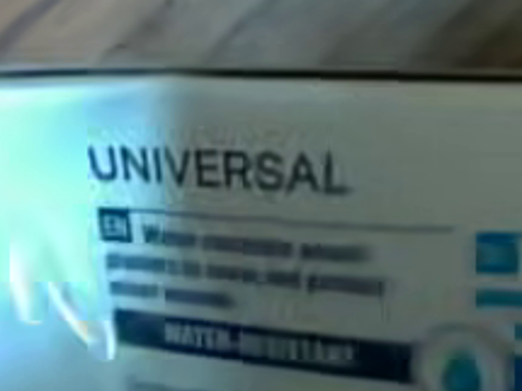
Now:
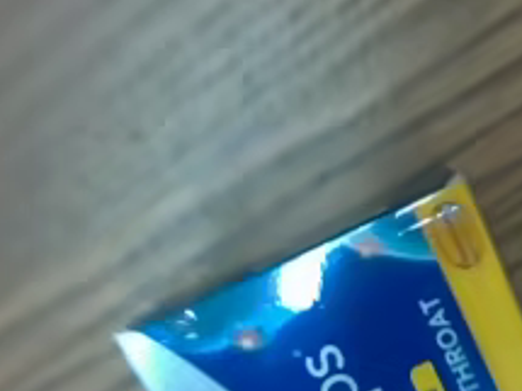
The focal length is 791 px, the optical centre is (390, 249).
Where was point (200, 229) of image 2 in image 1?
out of view
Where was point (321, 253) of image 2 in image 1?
out of view
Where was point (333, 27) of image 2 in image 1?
out of view
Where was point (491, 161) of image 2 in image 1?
out of view
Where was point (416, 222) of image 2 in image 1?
out of view
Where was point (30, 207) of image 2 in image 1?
out of view
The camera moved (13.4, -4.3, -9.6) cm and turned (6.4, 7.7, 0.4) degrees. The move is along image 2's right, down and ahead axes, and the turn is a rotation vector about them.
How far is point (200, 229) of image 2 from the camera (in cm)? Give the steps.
Same point in image 1: out of view, so can't triangulate
Estimated depth ≈ 19.3 cm
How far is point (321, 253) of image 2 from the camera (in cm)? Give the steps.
Same point in image 1: out of view, so can't triangulate
Estimated depth ≈ 16.6 cm
